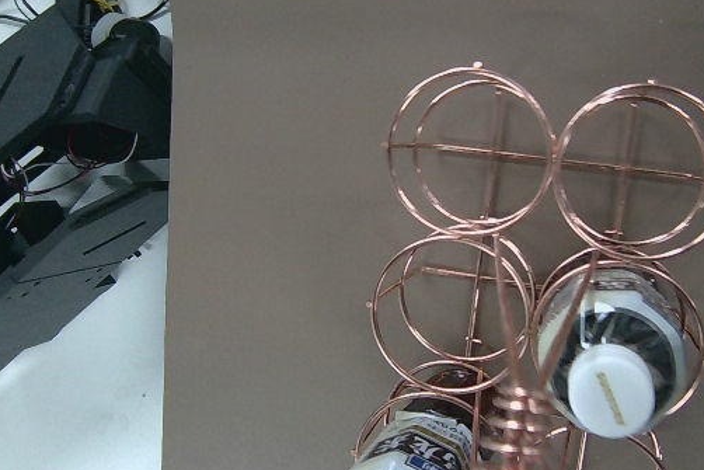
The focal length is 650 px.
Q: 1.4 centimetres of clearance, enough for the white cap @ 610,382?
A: No
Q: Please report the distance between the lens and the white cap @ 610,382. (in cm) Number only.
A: 26.4
